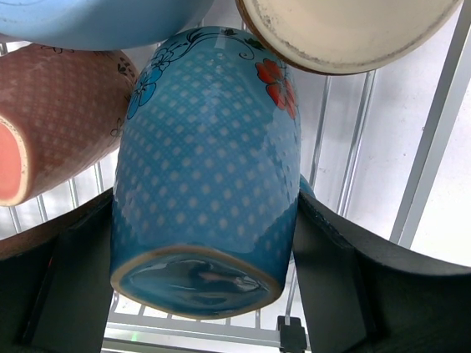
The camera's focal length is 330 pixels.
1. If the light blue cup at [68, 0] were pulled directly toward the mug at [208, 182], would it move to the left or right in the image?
Right.
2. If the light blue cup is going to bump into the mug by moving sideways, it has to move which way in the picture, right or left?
Right.
